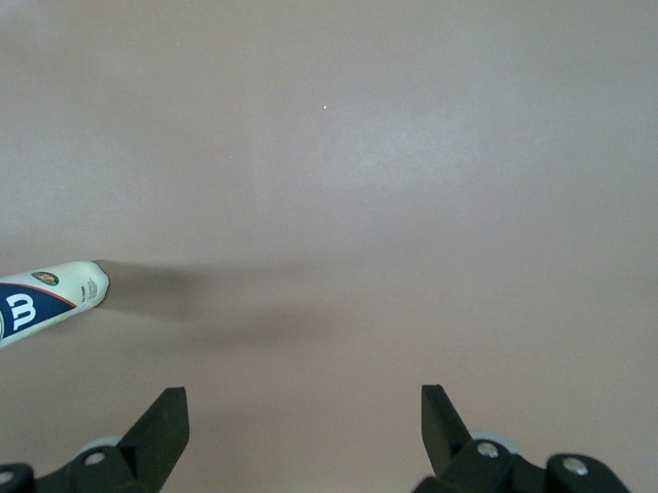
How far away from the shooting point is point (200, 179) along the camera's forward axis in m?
0.583

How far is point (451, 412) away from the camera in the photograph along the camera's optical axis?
0.124 m

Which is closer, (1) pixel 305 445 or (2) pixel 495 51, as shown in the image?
(2) pixel 495 51

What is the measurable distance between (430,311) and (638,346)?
12.99 inches

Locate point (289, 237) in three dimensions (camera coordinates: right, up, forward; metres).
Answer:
(-0.062, 0.015, 0.592)

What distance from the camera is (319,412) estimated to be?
623mm

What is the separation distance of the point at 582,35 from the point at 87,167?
737mm

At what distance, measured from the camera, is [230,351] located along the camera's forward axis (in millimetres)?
612

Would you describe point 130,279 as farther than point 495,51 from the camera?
Yes

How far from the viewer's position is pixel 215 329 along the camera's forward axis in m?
0.608

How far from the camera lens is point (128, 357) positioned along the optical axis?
613mm

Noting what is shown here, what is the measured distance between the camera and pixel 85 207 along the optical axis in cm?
58.8

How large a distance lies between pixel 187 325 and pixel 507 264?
1.618ft

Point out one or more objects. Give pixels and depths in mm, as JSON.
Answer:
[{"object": "can", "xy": [46, 298], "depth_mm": 461}]

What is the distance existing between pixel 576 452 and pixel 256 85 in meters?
0.752

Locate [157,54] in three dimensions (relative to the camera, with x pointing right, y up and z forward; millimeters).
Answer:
(-248, 276, 563)

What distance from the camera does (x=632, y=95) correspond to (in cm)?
56.6
